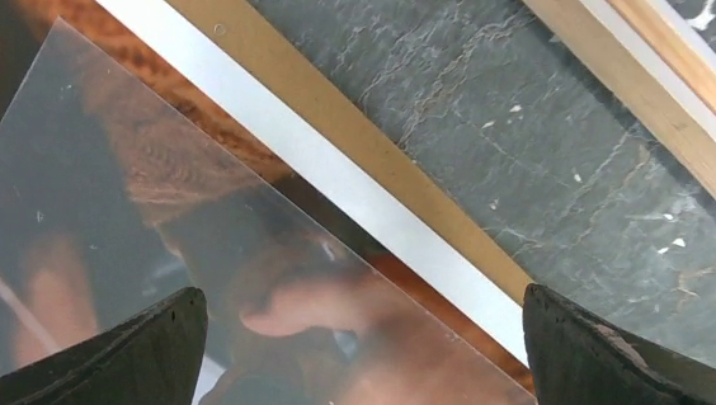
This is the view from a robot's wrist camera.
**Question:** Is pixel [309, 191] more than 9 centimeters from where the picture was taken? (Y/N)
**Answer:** Y

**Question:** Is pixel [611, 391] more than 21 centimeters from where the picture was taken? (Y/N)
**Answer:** N

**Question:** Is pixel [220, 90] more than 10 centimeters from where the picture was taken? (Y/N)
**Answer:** Y

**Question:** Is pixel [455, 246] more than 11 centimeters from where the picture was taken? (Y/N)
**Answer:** Y

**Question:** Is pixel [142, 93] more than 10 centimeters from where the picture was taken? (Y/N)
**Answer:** Y

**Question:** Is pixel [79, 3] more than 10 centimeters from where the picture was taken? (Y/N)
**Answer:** Y

